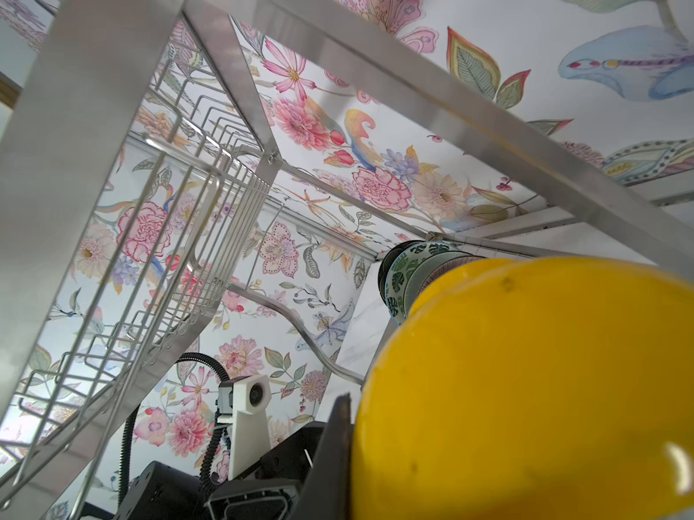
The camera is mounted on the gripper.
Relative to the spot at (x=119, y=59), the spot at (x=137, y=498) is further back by twenty centimetres.
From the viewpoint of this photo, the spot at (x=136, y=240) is eighty-nine centimetres away.
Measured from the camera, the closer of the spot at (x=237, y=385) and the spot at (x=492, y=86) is the spot at (x=492, y=86).
